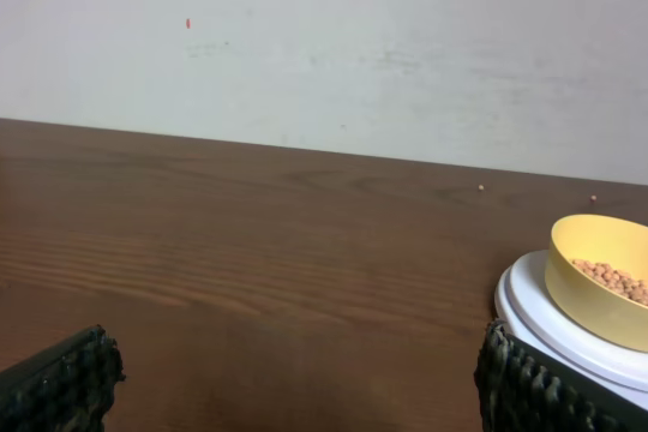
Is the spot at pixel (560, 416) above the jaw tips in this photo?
Nope.
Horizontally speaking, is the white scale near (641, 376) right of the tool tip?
Yep.
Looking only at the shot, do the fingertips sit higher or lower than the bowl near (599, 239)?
Lower.
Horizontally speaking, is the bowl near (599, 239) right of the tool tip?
Yep.
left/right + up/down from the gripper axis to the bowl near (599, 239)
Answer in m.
right: 0.252, down: 0.088
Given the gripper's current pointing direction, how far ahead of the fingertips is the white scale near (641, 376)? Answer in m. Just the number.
0.116
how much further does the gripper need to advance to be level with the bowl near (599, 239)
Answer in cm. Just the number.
21.5
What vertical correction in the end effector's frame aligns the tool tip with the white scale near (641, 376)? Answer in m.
down: 0.138
